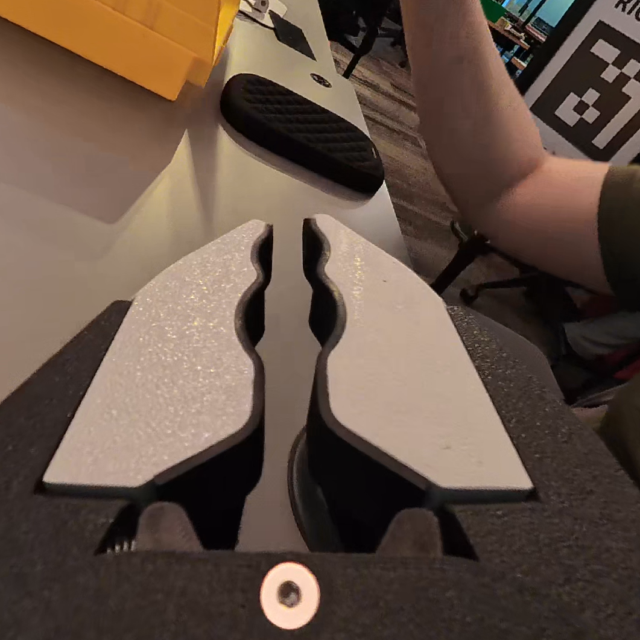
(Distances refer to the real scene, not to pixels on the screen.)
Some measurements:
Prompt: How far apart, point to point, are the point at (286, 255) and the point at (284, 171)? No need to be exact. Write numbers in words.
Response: twelve centimetres

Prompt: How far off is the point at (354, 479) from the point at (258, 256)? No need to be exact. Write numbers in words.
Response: five centimetres

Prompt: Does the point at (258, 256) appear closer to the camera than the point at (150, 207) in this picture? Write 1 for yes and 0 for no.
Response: 1

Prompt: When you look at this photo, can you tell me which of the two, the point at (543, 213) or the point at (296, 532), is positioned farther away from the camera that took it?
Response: the point at (543, 213)

